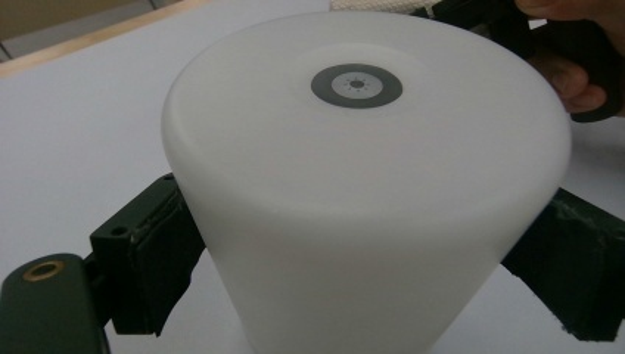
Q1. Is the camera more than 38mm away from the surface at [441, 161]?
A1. yes

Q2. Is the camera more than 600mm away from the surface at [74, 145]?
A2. no

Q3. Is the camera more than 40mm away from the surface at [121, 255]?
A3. yes

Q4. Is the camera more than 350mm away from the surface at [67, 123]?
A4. no

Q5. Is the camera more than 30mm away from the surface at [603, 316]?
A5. yes

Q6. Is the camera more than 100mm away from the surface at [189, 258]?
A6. no

